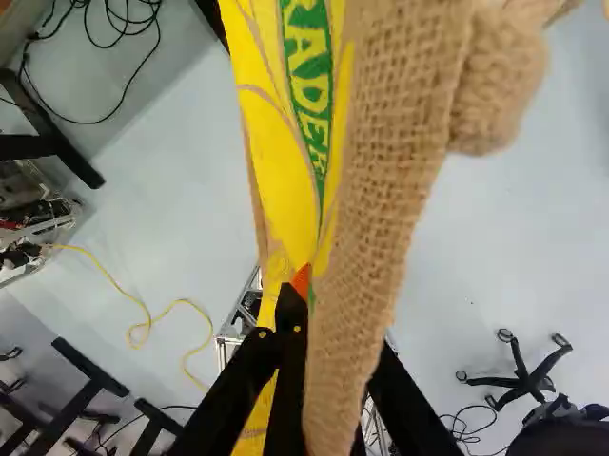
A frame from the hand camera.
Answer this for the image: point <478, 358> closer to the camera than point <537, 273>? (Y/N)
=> N.
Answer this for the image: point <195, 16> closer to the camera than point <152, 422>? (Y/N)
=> Y.
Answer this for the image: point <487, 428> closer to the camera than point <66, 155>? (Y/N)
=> N.
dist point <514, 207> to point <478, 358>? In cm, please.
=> 99 centimeters.
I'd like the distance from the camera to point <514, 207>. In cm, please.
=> 109 centimeters.
